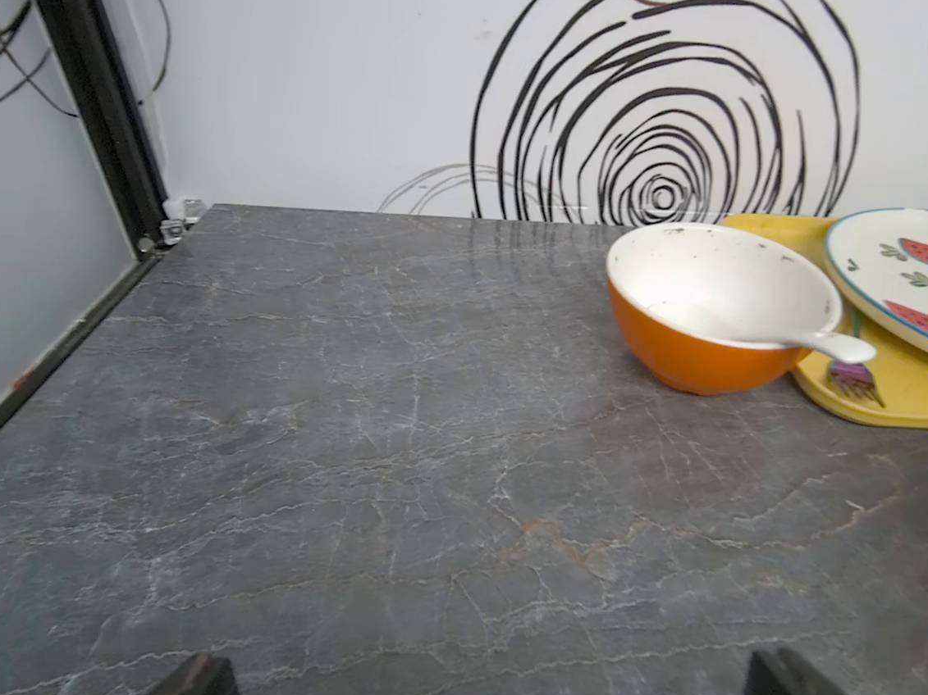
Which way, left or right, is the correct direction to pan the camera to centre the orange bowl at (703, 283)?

right

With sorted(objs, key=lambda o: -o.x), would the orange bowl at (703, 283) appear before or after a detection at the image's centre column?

before

